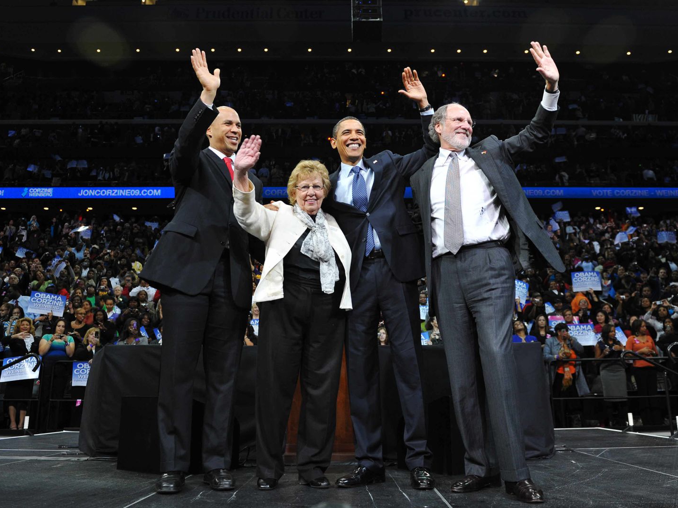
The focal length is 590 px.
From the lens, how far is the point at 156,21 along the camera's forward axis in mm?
24828

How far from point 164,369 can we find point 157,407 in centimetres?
18

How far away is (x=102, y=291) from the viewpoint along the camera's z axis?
9.99 meters

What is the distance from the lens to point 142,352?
422 centimetres

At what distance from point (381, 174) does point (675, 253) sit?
13.7m

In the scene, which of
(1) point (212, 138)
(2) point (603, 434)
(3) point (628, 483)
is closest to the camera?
(3) point (628, 483)

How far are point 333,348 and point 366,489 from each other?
67 centimetres

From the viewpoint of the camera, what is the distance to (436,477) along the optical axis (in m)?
2.96

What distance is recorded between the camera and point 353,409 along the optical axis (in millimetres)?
2914

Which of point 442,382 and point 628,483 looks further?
point 442,382

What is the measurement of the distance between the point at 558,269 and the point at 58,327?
260 inches

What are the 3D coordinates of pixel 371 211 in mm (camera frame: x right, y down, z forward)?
(170, -224, 3148)

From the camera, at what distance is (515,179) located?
2.88 m

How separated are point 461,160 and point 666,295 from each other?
1019cm

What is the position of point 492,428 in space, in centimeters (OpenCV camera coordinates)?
(68, 77, 262)

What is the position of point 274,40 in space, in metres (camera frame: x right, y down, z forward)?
(-2.76, -9.17, 25.41)

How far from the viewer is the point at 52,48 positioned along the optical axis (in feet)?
83.3

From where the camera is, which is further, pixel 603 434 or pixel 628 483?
pixel 603 434

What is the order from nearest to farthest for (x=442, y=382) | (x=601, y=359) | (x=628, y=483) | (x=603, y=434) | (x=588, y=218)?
(x=628, y=483)
(x=442, y=382)
(x=603, y=434)
(x=601, y=359)
(x=588, y=218)

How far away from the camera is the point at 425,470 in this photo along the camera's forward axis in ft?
9.00

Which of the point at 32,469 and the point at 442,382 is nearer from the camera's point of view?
the point at 32,469

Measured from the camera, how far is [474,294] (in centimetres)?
277

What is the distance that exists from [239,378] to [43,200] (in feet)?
66.2
